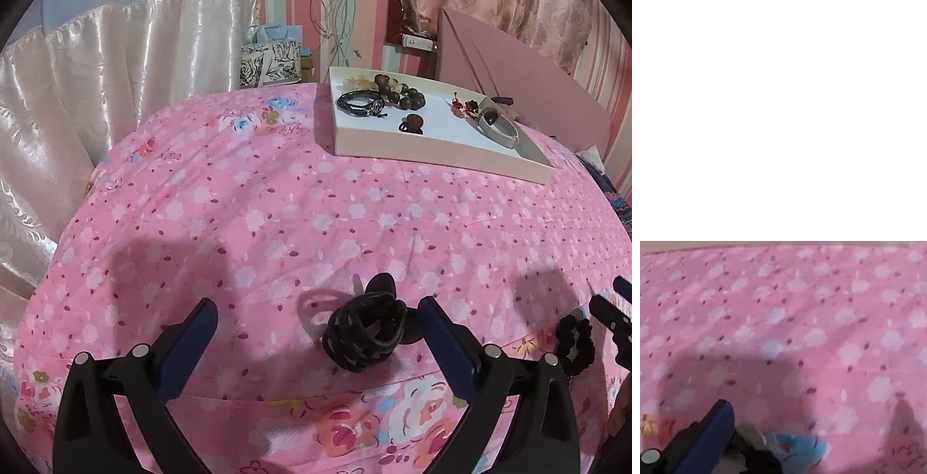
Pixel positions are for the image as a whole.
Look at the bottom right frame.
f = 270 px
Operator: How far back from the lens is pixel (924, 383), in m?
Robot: 0.147
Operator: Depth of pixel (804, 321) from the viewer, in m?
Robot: 0.194
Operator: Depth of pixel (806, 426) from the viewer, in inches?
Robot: 5.9
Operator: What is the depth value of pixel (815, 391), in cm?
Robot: 16.1
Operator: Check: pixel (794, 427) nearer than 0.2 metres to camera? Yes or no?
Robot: yes
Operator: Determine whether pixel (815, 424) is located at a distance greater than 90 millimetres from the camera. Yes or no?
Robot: yes
